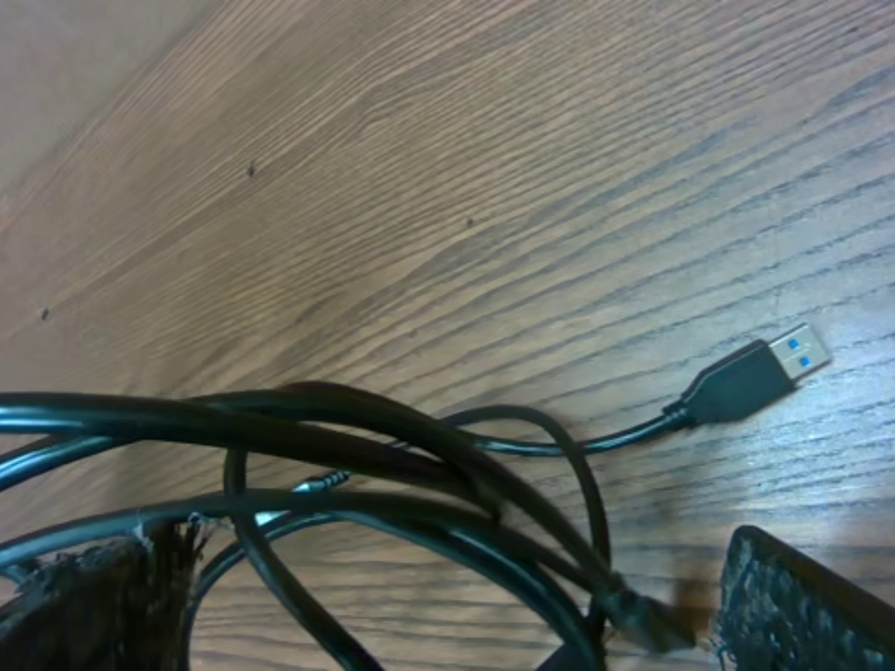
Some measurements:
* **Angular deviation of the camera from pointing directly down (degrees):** 38
